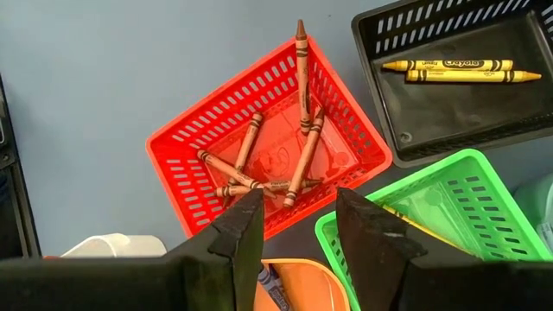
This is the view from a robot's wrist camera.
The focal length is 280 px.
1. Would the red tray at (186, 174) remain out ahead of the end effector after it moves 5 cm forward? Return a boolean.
true
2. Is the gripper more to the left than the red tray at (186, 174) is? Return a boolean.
false
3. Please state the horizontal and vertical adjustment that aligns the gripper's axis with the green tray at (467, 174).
The alignment correction needed for the green tray at (467, 174) in the gripper's own frame is 11.6 cm to the right and 2.1 cm down.
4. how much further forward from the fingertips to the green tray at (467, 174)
Only counting the approach direction, the green tray at (467, 174) is forward of the fingertip plane by 7.1 cm.
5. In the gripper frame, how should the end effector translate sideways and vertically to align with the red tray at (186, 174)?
In the gripper's frame, pointing the fingers straight at the red tray at (186, 174) calls for a shift of 8.5 cm to the left and 4.3 cm down.
